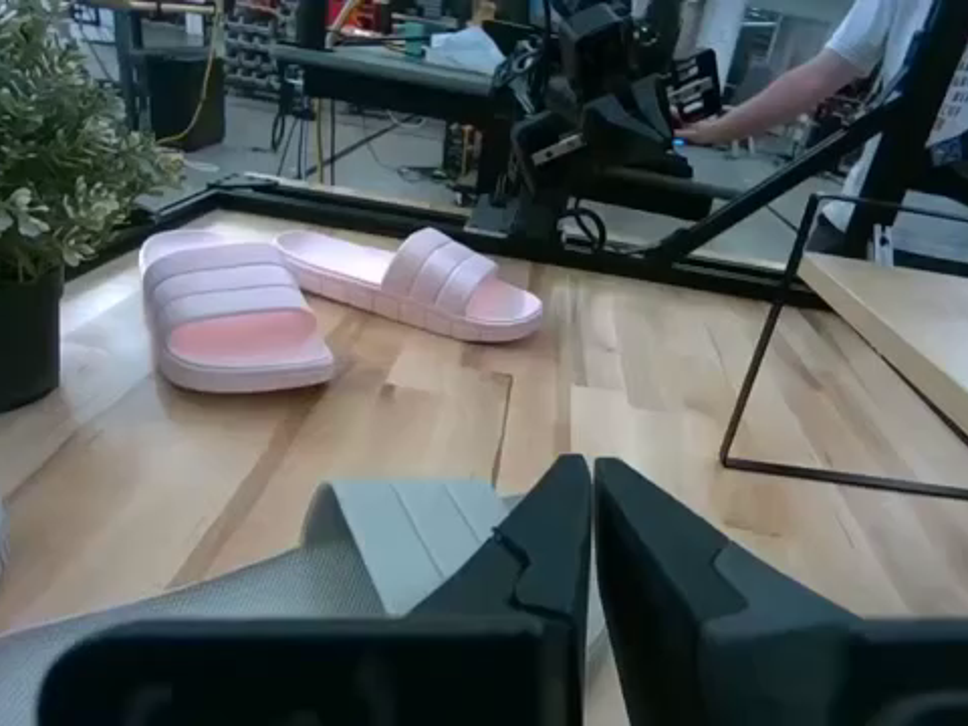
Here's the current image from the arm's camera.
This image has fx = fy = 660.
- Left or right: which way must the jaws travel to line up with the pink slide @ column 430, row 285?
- Left, I think.
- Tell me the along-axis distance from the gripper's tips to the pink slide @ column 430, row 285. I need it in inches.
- Around 16.7 inches forward.
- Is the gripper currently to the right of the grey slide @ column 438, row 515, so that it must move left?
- yes
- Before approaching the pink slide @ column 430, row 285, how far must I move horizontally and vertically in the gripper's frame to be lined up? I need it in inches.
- You'd move 3.7 inches to the left and 2.4 inches down.
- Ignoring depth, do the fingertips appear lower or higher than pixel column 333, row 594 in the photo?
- In the photo, the fingertips appear higher than pixel column 333, row 594.
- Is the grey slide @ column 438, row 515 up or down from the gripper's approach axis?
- For pointing at the grey slide @ column 438, row 515, the required vertical shift in gripper coordinates is down.
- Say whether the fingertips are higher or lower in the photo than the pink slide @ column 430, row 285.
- The fingertips are lower in the photo.
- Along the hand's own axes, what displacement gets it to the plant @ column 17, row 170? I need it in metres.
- In gripper coordinates, the offset from the fingertips to the plant @ column 17, row 170 is 0.245 metres to the left, 0.040 metres up and 0.209 metres forward.
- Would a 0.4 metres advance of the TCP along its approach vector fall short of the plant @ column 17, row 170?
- no
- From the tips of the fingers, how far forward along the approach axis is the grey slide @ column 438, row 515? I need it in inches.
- Approximately 3.9 inches.
